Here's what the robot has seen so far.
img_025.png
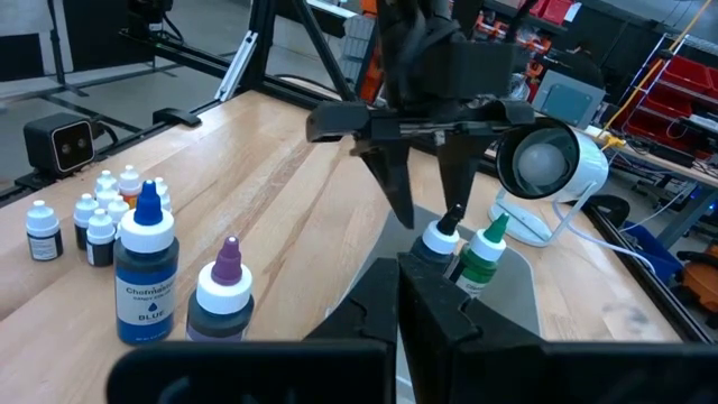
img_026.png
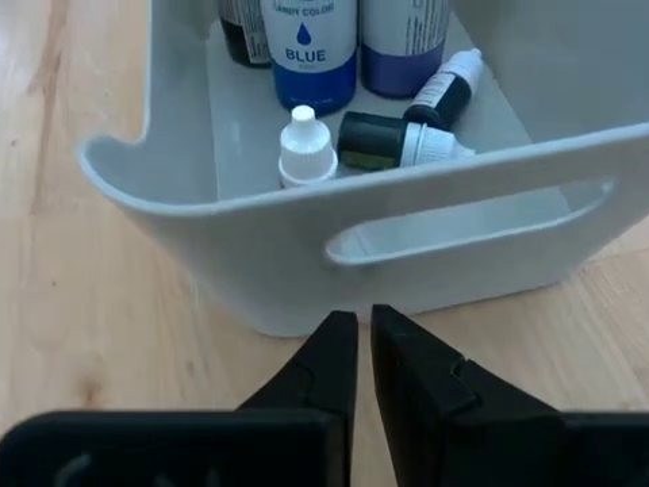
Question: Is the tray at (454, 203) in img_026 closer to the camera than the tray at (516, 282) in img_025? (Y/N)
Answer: Y

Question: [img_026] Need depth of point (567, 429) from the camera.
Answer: about 0.036 metres

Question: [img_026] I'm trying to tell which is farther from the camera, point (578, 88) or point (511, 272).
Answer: point (578, 88)

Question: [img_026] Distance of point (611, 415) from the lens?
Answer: about 0.036 metres

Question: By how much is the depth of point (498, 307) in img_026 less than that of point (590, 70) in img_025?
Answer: 1.971 metres

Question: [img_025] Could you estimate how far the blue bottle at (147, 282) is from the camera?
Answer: about 0.214 metres

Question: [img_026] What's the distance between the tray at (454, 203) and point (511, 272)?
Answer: about 0.051 metres

